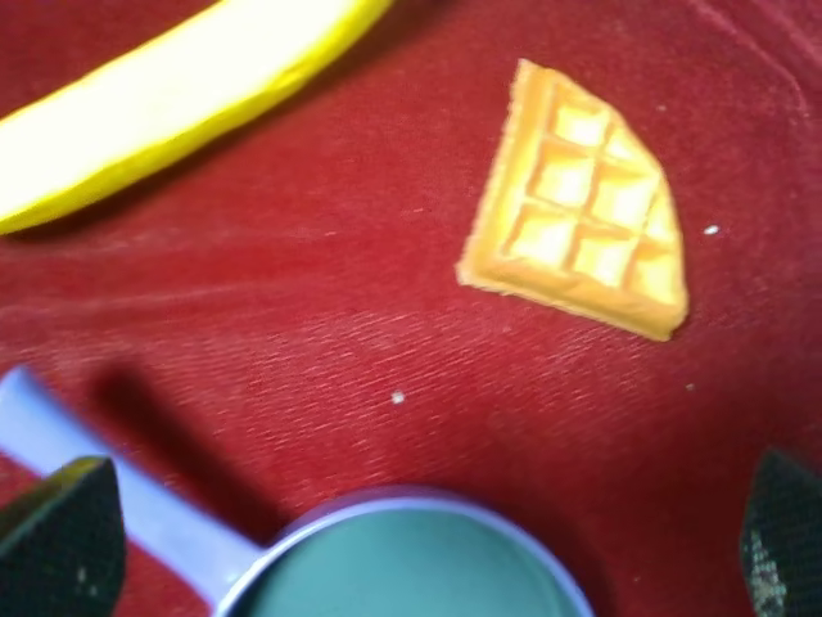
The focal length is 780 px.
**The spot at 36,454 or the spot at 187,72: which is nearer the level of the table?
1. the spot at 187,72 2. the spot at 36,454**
1

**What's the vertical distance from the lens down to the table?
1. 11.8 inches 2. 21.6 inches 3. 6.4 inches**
1

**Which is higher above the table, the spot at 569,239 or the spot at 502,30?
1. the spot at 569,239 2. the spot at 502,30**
1

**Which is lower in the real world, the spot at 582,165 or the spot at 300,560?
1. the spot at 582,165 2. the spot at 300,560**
2

